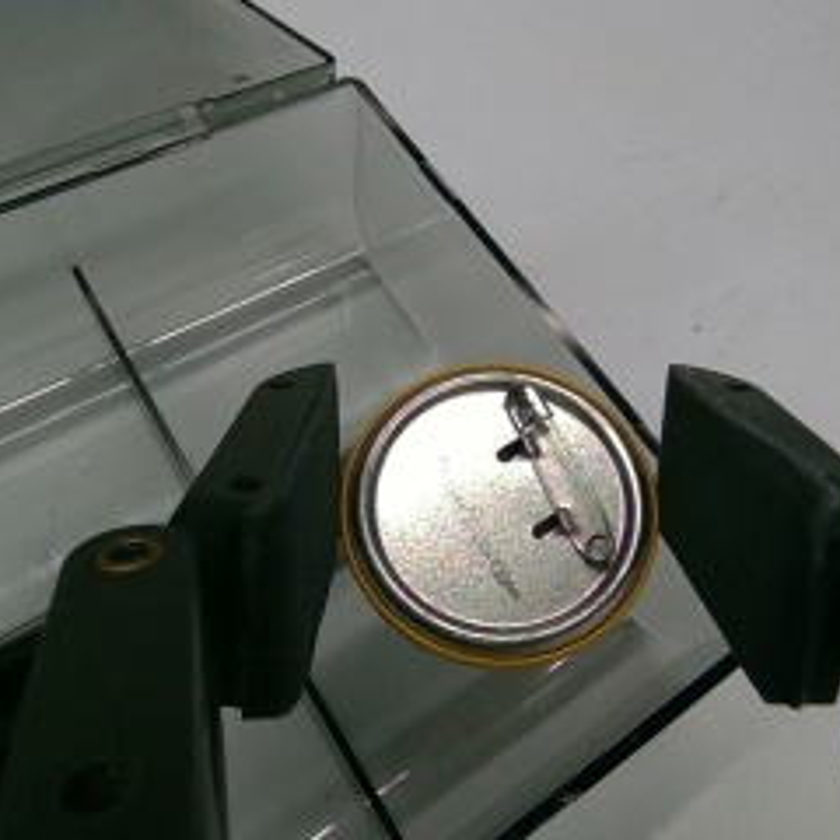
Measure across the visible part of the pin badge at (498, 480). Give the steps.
Actual size ~ 4.1 cm
Endpoints: (498, 369), (498, 663)
Size in the image = 663 - 369 = 294 px
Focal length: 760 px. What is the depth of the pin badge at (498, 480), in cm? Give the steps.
Distance from the camera = focal length * actual size / size in the image = 760 * 4.1 / 294 = 10.6 cm
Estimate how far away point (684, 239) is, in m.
0.194
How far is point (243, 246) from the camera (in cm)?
17.6
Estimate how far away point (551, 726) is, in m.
0.137
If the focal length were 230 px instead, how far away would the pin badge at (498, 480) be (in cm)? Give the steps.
Distance from the camera = focal length * actual size / size in the image = 230 * 4.1 / 294 = 3.2 cm
